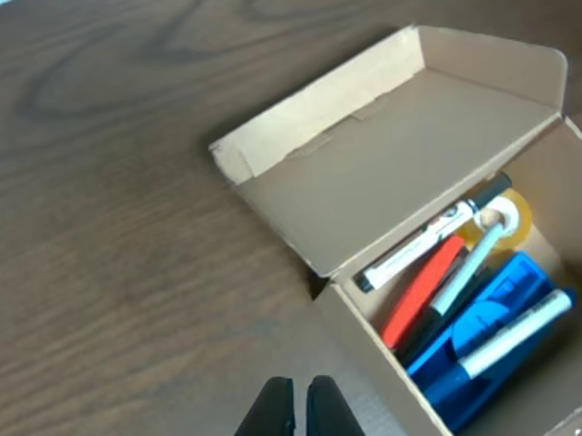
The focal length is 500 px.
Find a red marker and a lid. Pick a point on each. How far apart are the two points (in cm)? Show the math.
Red marker: pixel (420, 290), depth ≈ 35.7 cm
Lid: pixel (386, 137), depth ≈ 35.9 cm
Gap across the image ≈ 11.4 cm
Depth gap = 35.9 - 35.7 = 0.2 cm
Straight-line distance = sqrt(gap across the image^2 + depth gap^2) = sqrt(11.4^2 + 0.2^2) = 11.4 cm
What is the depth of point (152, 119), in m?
0.402
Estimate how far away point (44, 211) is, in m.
0.376
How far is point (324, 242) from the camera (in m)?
0.299
